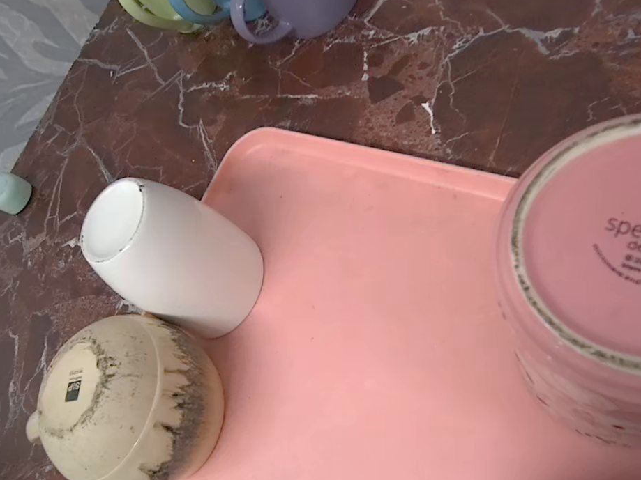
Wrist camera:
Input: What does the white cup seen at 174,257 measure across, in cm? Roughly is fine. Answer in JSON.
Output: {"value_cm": 7}
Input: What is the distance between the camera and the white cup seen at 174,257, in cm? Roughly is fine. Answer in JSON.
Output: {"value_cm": 28}
